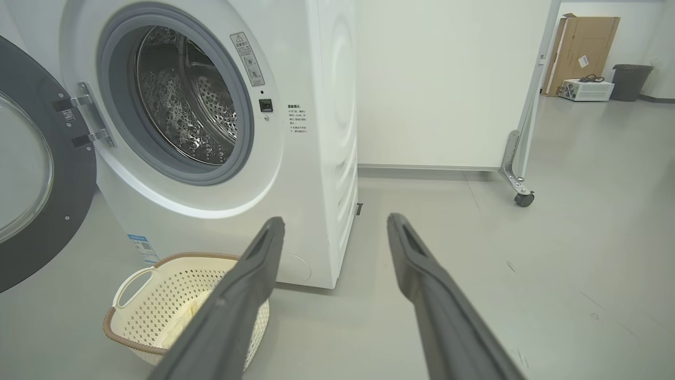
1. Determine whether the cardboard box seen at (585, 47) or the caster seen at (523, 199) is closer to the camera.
the caster
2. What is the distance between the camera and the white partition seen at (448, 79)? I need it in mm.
956mm
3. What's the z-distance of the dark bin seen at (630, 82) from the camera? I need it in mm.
2288mm
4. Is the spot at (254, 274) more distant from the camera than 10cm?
no
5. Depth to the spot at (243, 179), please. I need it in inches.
21.8in
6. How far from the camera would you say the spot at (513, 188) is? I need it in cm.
97.9cm
